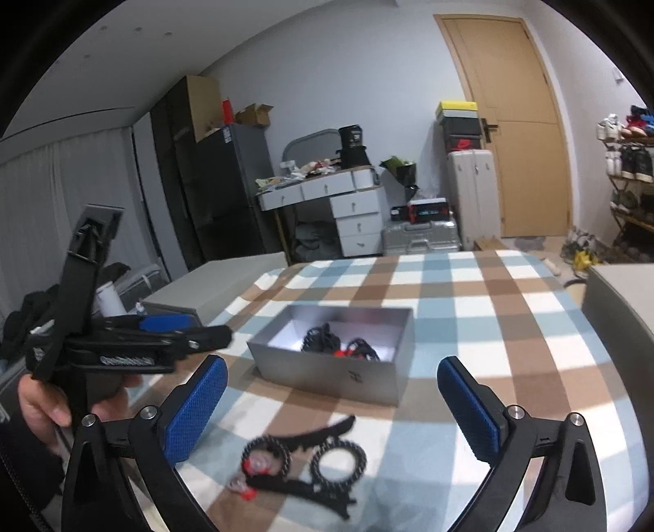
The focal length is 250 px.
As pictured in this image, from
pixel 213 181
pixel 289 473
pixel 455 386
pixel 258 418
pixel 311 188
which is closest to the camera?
pixel 455 386

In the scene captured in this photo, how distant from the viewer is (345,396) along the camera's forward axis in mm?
256

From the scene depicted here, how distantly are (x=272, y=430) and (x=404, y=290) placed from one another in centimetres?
33.9

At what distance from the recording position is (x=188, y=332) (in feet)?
0.50

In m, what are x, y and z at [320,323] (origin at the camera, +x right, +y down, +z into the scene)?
(-0.019, 0.055, 0.354)

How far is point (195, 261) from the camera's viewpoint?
263.1 centimetres

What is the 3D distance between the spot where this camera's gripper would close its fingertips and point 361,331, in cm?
20.4

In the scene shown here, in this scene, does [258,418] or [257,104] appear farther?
[257,104]

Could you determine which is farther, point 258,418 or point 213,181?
point 213,181

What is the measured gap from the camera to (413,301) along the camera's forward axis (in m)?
0.42

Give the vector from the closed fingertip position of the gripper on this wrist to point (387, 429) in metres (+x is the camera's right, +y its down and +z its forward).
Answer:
(0.051, 0.102, 0.079)

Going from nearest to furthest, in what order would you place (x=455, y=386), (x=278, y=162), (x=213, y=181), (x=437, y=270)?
(x=455, y=386), (x=437, y=270), (x=213, y=181), (x=278, y=162)

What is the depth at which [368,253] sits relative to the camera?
1.85 metres

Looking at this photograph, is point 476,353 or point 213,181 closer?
point 476,353

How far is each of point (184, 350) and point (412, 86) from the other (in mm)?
2294

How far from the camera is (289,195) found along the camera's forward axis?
1.84m

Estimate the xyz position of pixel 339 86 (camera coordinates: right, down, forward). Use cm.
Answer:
(5.6, -173.0, 171.2)

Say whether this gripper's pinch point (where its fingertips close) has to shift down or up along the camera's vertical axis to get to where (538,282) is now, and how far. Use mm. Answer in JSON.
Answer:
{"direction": "up", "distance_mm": 40}

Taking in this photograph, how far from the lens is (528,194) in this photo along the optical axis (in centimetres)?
156.3

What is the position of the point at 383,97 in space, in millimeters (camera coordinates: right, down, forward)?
(415, -1558, 1652)

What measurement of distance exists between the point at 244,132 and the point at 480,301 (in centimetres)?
226.6

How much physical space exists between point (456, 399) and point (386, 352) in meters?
0.23

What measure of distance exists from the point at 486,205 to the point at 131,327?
68.53 inches

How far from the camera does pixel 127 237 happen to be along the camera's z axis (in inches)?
96.64

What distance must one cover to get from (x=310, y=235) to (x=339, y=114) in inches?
44.19

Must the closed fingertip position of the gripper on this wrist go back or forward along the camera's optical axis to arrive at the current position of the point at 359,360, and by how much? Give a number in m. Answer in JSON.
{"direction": "forward", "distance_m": 0.093}

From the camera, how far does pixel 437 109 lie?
4.673 feet
